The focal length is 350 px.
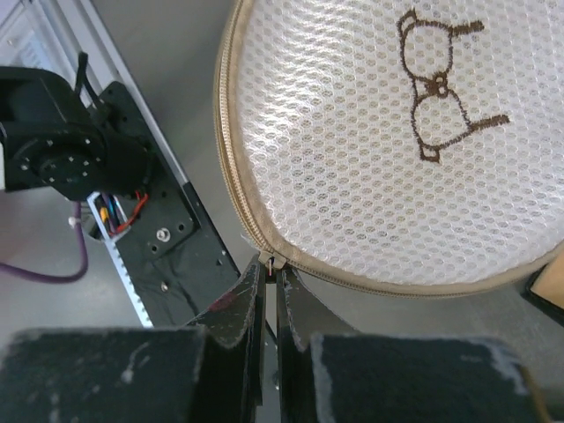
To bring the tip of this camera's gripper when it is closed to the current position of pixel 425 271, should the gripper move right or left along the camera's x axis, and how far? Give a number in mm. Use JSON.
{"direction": "right", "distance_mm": 55}

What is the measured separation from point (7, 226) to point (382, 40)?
53.1 cm

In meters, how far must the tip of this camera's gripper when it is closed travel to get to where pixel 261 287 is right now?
0.044

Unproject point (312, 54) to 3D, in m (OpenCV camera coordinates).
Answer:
(0.011, -0.057, 0.123)

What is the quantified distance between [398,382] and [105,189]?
0.338 metres

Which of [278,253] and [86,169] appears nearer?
[278,253]

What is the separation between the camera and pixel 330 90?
0.400 ft

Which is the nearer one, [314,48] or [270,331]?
[270,331]

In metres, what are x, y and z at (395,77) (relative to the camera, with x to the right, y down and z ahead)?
(0.041, -0.049, 0.123)

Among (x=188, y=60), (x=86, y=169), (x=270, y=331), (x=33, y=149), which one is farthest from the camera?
(x=188, y=60)

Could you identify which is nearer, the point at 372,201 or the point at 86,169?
the point at 372,201

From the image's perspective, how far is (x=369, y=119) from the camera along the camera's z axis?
122mm

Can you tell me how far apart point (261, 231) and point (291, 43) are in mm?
68

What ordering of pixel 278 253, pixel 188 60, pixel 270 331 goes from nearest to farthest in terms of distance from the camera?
pixel 270 331 < pixel 278 253 < pixel 188 60

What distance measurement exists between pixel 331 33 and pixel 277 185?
5.8 cm

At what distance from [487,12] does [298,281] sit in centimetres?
11.9

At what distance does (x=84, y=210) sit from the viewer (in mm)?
406

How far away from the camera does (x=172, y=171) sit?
0.358 m

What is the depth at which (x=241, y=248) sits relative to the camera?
329mm

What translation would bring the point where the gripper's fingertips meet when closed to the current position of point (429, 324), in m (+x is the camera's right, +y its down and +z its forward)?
(0.118, 0.065, 0.117)

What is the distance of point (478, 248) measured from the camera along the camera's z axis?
0.125 meters

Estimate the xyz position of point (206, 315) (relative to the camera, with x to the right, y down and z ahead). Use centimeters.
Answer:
(-1.9, 2.5, 8.6)

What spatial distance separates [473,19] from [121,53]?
1.270 ft

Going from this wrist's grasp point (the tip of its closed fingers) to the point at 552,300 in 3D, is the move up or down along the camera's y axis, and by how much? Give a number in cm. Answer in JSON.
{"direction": "down", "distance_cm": 3.6}

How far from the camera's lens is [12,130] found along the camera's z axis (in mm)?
221

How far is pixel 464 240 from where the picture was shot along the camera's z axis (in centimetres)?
12.5

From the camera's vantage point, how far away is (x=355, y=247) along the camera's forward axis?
12.1 centimetres
